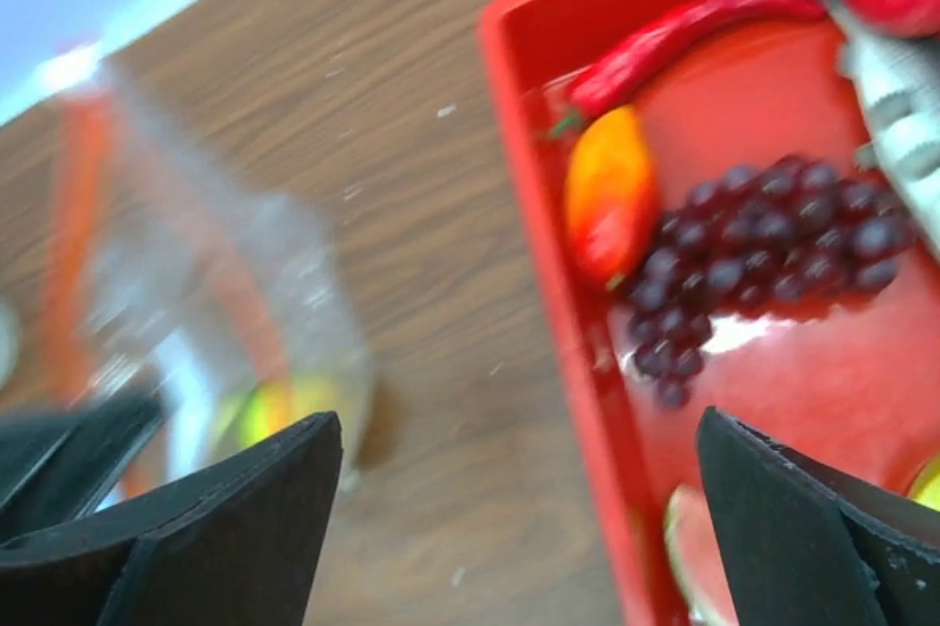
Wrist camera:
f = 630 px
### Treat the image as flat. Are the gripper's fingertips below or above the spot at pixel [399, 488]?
The gripper's fingertips appear above the spot at pixel [399, 488] in the image.

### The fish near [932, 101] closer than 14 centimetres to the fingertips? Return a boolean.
false

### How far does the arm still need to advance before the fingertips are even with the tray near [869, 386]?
Estimated 12.2 centimetres.

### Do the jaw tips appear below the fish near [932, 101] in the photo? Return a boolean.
True.

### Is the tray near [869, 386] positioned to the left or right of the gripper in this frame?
I'd say right.

